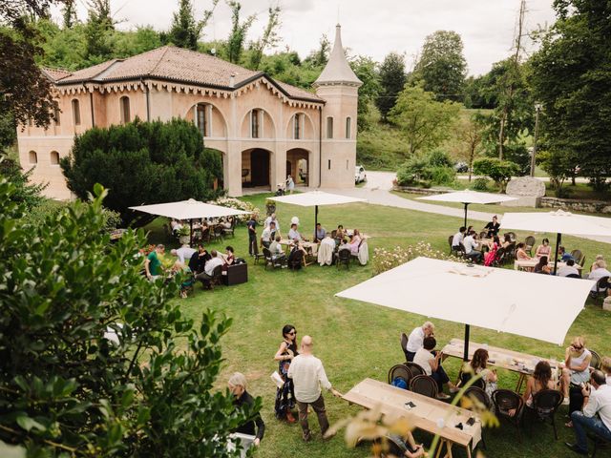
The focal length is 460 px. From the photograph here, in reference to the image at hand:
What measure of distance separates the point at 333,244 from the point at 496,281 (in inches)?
359

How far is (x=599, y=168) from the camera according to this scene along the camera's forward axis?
28.1m

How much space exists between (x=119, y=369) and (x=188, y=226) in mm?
17509

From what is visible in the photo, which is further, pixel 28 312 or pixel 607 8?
pixel 607 8

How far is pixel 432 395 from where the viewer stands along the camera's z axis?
23.1ft

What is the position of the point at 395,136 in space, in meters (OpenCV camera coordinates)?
(12.29, -12.55, 62.88)

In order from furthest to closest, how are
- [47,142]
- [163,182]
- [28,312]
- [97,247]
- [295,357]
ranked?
[47,142], [163,182], [295,357], [97,247], [28,312]

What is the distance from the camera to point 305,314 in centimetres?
1198

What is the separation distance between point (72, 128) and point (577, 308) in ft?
101

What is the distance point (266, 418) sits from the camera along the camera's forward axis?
7.54 meters

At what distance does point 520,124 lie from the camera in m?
40.2

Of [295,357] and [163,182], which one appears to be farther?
[163,182]

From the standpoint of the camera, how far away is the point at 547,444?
22.7 feet

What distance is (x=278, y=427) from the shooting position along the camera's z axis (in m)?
7.29

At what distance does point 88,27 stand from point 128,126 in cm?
3300

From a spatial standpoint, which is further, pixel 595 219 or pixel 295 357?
pixel 595 219

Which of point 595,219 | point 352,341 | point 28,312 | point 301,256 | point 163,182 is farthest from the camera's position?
point 163,182

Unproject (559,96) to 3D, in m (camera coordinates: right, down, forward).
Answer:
(16.18, -8.41, 29.36)

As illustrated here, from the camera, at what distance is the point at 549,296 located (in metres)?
6.97

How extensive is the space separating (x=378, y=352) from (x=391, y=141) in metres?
54.7

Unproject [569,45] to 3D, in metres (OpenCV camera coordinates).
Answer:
(16.32, -11.36, 28.53)

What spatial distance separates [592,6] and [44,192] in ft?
124

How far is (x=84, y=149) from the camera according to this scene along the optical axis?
1953cm
